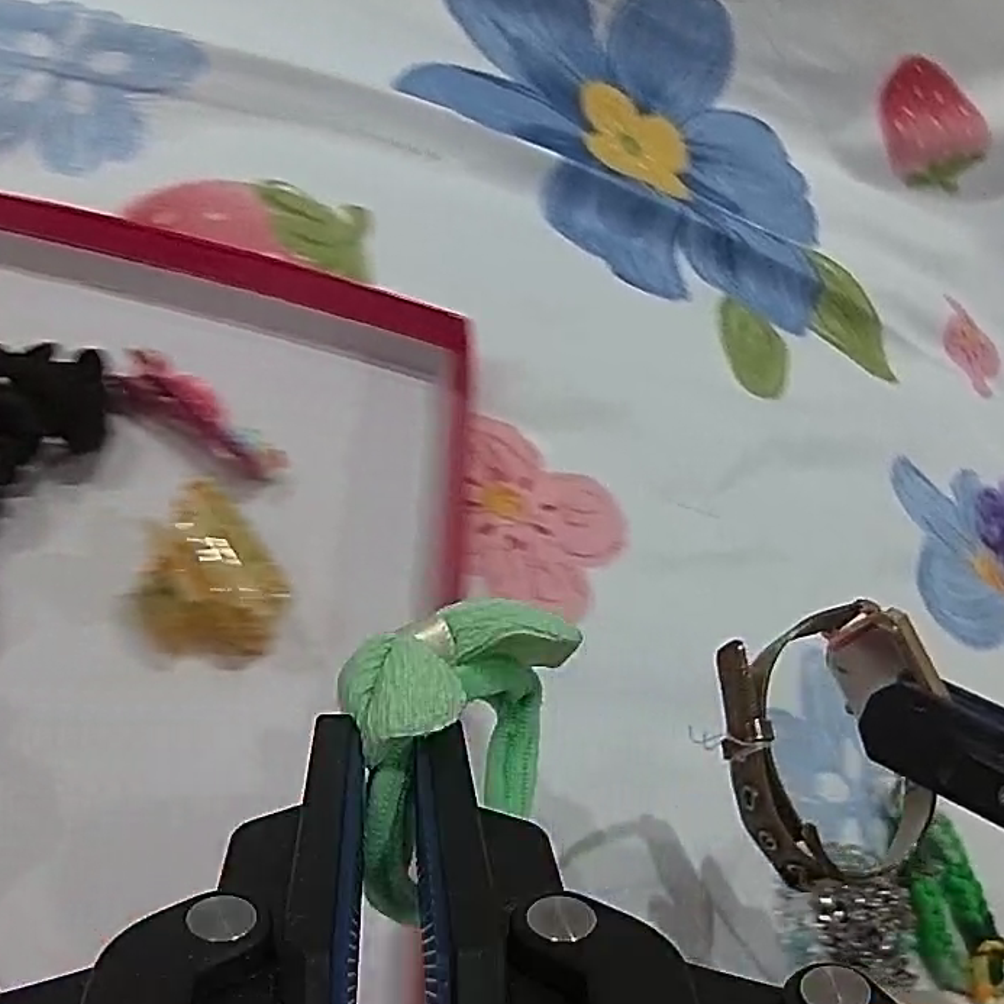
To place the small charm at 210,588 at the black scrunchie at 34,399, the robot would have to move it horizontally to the left in the image.
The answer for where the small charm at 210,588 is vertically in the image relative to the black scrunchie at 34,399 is down.
